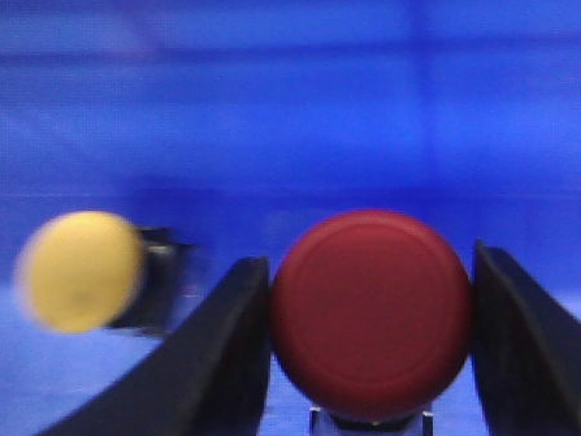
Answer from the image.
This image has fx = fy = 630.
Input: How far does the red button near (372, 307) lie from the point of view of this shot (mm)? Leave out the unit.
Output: 100
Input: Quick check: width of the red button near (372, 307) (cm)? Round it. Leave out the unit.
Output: 3
